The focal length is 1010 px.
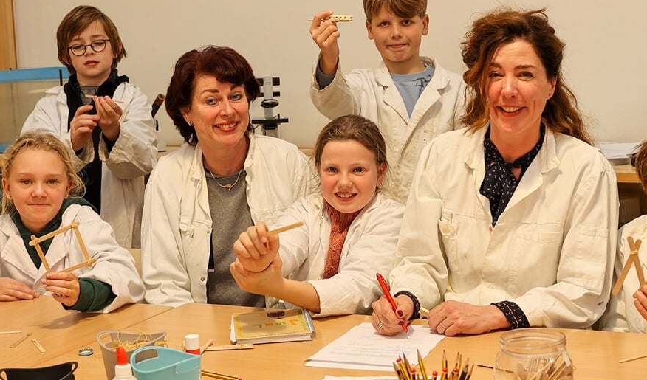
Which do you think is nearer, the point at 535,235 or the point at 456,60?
the point at 535,235

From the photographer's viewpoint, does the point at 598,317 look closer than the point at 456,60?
Yes

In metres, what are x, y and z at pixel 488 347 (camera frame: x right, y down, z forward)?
(0.34, 0.33, 2.08)

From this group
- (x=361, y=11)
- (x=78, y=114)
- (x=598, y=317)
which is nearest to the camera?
(x=598, y=317)

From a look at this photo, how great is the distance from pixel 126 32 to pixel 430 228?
2690mm

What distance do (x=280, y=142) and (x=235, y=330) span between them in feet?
3.11

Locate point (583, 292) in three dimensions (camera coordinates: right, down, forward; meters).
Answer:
(0.61, 0.24, 2.33)

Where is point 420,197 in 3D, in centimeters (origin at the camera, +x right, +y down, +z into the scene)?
(25, 2, 257)

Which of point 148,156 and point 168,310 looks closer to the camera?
point 168,310

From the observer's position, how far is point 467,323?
7.11 feet

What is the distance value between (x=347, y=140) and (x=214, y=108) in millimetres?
410

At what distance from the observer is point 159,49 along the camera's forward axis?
15.5ft

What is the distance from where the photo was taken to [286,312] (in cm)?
236

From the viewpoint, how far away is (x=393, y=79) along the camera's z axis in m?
3.45

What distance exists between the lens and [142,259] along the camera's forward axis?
2.86 meters

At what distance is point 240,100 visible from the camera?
2905 millimetres

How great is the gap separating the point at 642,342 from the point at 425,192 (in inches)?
28.4

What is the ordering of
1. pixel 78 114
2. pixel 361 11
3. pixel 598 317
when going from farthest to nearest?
1. pixel 361 11
2. pixel 78 114
3. pixel 598 317

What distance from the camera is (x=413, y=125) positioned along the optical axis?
3399 millimetres

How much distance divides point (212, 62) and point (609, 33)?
1.71 metres

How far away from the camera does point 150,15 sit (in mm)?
4744

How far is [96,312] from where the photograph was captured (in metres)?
2.53

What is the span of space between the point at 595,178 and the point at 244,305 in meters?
1.09
